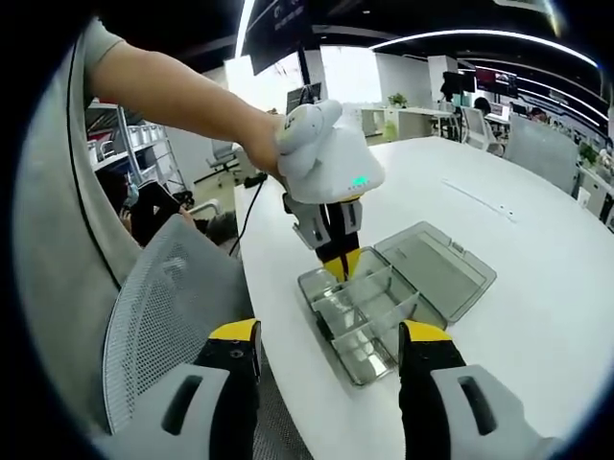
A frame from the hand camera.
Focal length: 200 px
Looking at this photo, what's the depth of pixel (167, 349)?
5.8 in
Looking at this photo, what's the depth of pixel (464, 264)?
9.7 in
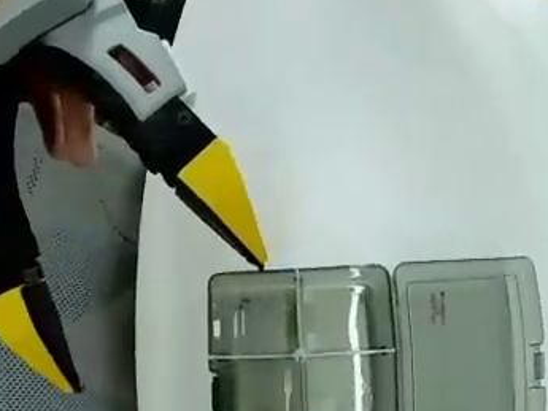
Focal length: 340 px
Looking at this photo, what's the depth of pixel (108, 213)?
11.2 in
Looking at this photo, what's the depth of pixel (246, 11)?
16.0 in
